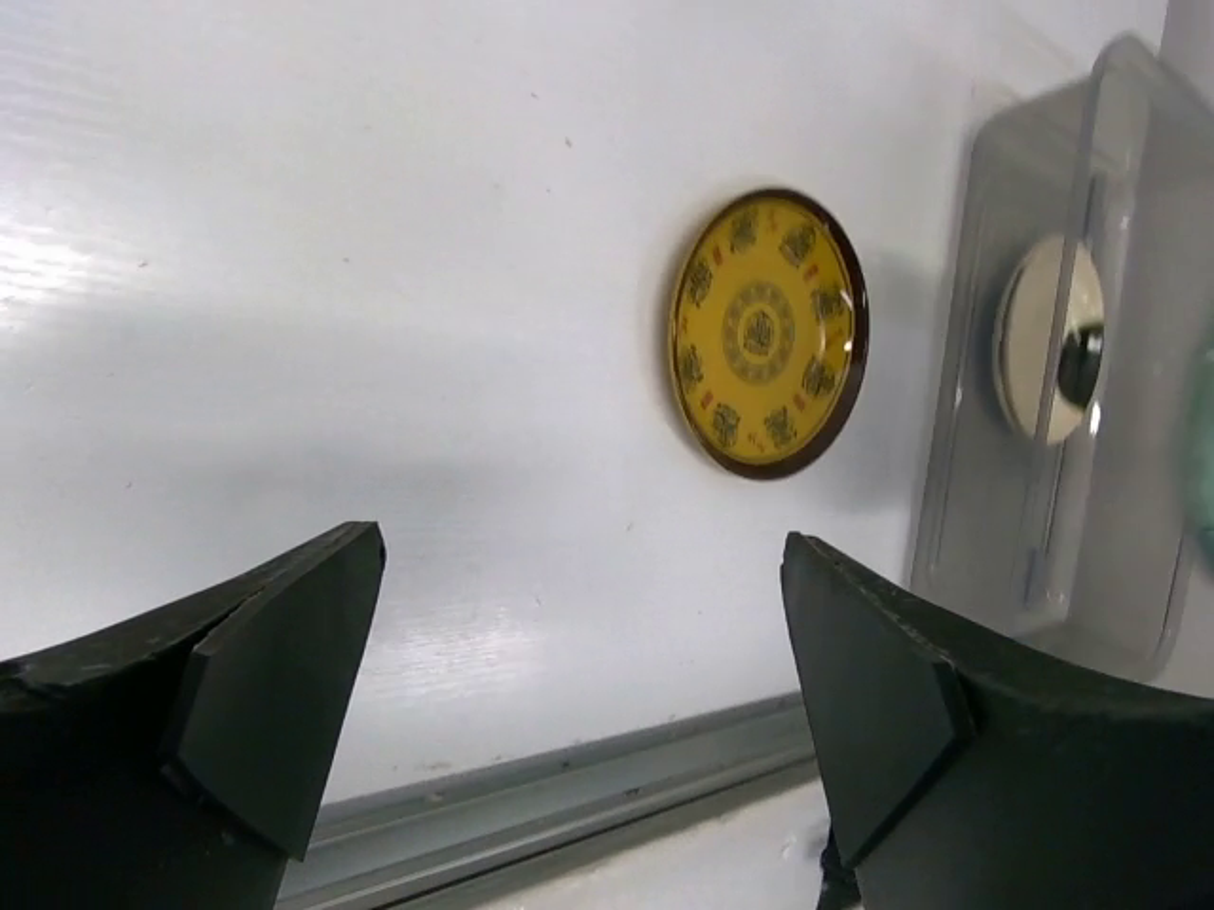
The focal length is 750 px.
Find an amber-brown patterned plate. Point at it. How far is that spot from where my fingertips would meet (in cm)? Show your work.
Where the fingertips would meet: pixel (576, 545), depth ≈ 14.9 cm
Amber-brown patterned plate: pixel (769, 308), depth ≈ 40.2 cm
Ahead = object depth - fingertip depth = 40.2 - 14.9 = 25.3 cm
Right of the fingertips ≈ 9.3 cm
Down from the fingertips ≈ -10.0 cm
Straight-line distance = sqrt(ahead^2 + right^2 + down^2) = sqrt(25.3^2 + 9.3^2 + (-10.0)^2) = 28.8 cm
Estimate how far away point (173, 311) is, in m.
0.241
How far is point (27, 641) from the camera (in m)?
0.230
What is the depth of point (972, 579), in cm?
57.5
